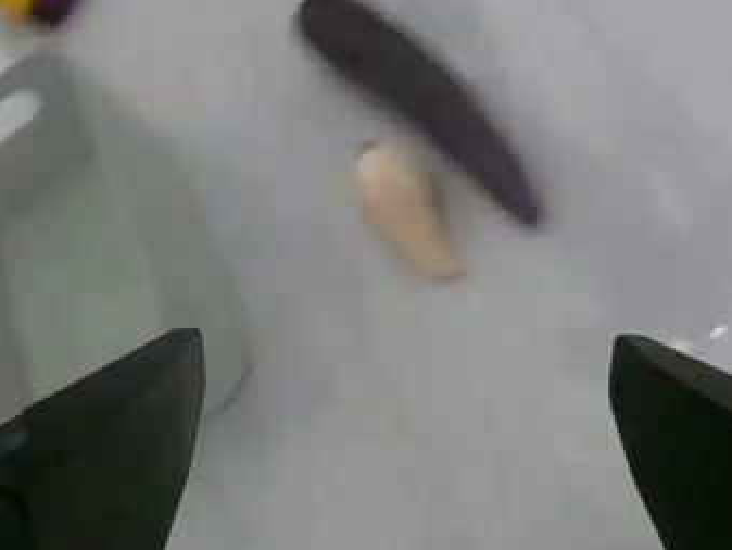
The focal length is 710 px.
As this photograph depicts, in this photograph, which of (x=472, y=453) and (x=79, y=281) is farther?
(x=79, y=281)

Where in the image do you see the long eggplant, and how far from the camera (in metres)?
(424,101), 0.315 metres

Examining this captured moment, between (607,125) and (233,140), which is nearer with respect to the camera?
(607,125)

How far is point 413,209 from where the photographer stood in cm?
30.5

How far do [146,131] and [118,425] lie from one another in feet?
1.125

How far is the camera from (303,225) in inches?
13.95

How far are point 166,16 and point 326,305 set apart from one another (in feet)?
0.776

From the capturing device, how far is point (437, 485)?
0.293m

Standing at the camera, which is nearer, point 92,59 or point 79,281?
point 79,281

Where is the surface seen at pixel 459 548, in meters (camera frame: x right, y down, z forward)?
(0.036, 0.107, 0.283)

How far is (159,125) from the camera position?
41.5cm

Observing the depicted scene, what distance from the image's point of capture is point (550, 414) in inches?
11.17

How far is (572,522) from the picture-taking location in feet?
0.885

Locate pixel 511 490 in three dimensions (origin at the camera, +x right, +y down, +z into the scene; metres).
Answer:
(0.057, 0.084, 0.281)

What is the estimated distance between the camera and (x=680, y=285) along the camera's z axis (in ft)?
0.911

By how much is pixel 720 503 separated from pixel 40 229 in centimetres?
41.6

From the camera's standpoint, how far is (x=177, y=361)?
9.2cm

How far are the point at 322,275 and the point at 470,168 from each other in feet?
0.289
